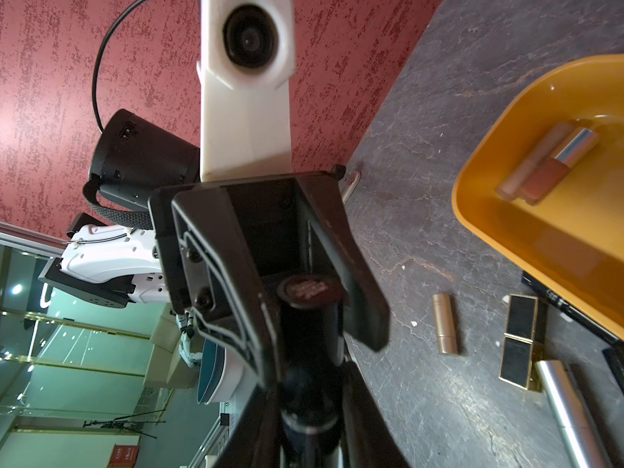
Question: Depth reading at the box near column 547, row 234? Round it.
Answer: In camera coordinates, the box near column 547, row 234 has a depth of 0.26 m.

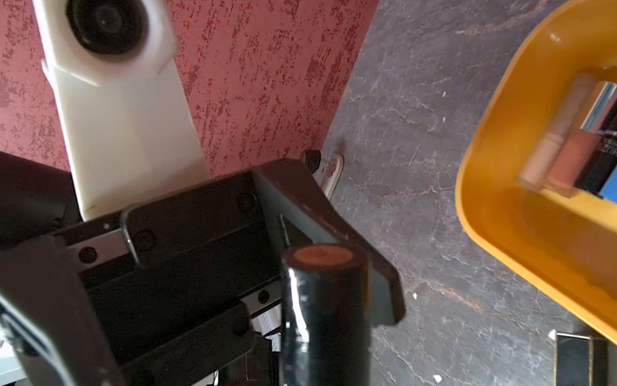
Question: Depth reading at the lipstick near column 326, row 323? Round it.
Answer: In camera coordinates, the lipstick near column 326, row 323 has a depth of 0.07 m.

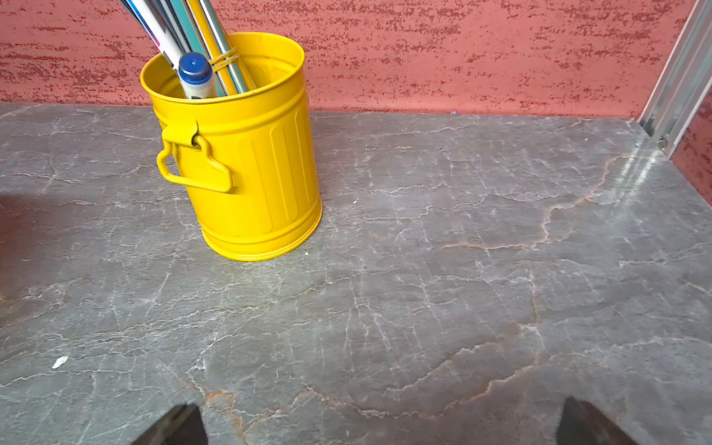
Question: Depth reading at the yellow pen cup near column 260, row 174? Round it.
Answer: In camera coordinates, the yellow pen cup near column 260, row 174 has a depth of 0.23 m.

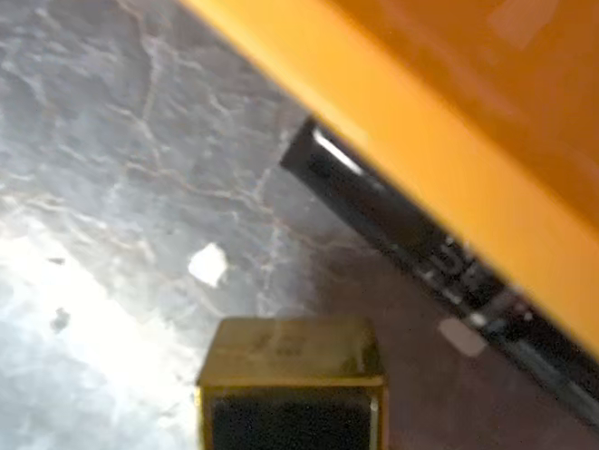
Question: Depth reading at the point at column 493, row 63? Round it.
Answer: In camera coordinates, the point at column 493, row 63 has a depth of 0.10 m.

